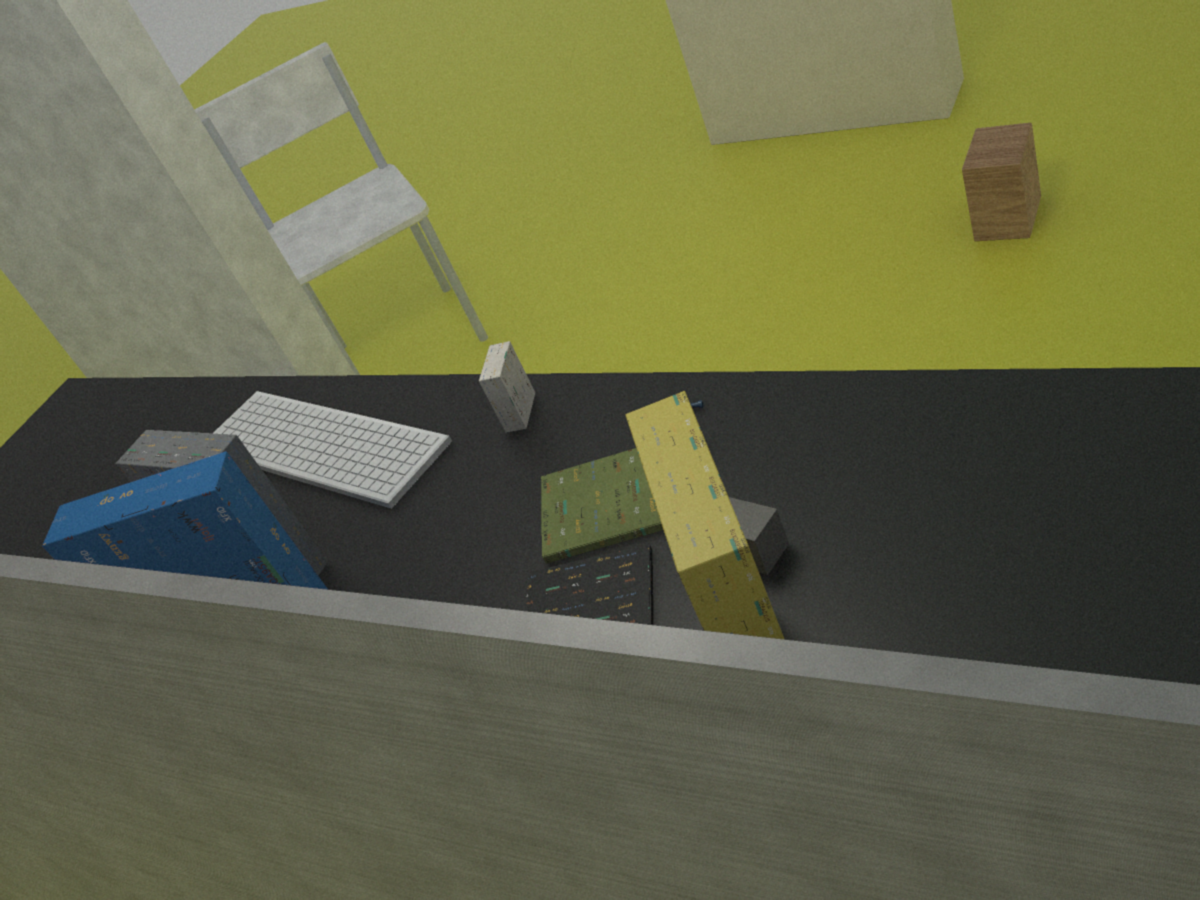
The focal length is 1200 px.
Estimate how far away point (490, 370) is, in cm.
154.3
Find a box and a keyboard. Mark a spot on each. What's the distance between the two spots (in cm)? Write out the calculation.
Box: at (507, 386), depth ≈ 154.5 cm
Keyboard: at (334, 447), depth ≈ 167.6 cm
Offset in the image plane ≈ 26.4 cm
Depth offset = 167.6 − 154.5 = 13.1 cm
Straight-line distance = √(offset in the image plane² + depth offset²) = √(26.4² + 13.1²) = 29.5 cm
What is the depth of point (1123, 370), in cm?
128.9
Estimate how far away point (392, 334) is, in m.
3.76
